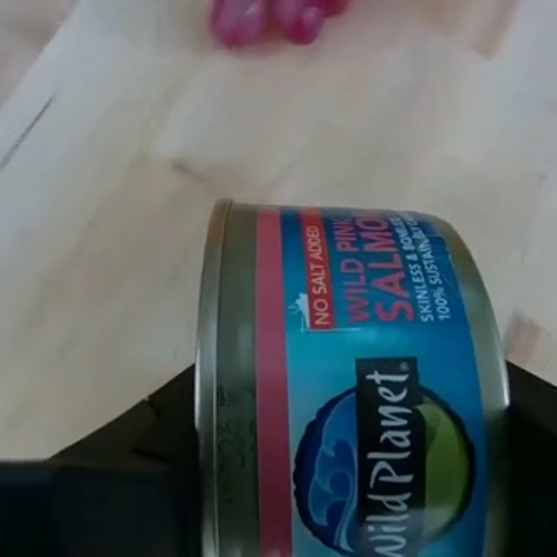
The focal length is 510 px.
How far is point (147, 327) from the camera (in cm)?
15.2
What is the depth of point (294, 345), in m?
0.069
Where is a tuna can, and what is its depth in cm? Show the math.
Location: (353, 392)
Endpoints: (197, 378), (505, 378)
Size in the image = 505 - 197 = 308 px
True size: about 4.4 cm
Depth = focal length * true size / size in the image = 510 * 4.4 / 308 = 7.3 cm
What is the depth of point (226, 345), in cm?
7.0
